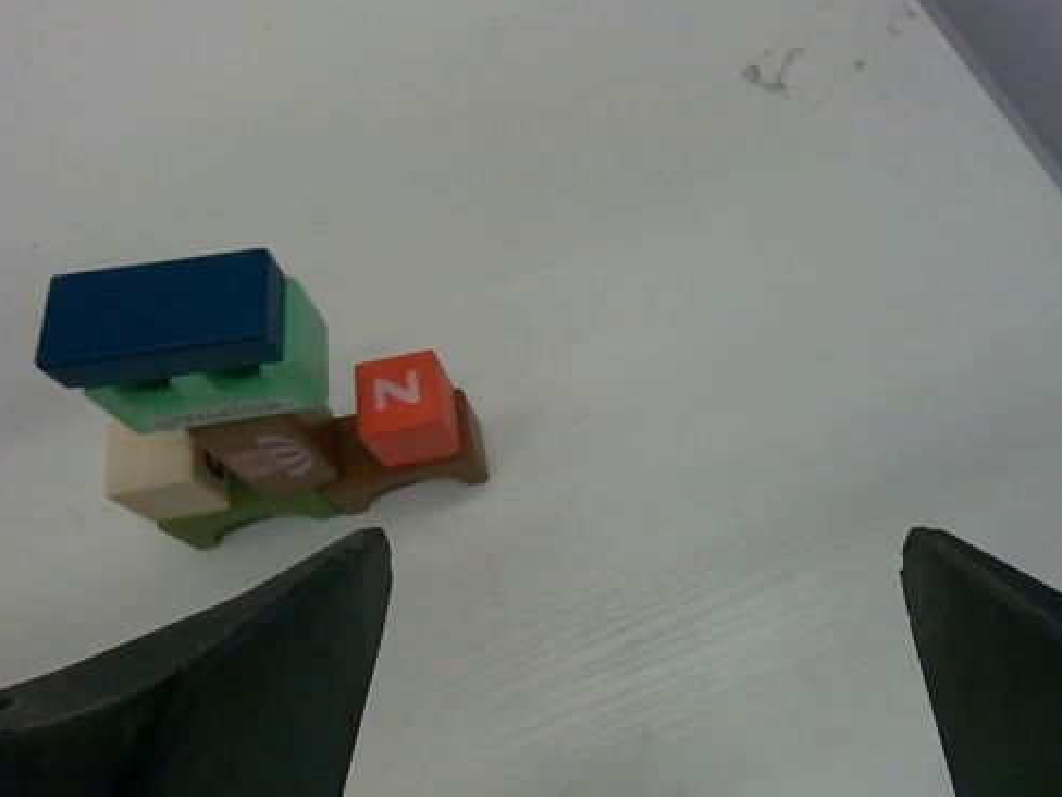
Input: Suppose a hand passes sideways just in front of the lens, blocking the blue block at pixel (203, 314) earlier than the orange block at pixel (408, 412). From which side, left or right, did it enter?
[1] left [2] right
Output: [1] left
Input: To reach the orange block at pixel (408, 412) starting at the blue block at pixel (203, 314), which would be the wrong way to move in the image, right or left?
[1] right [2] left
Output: [2] left
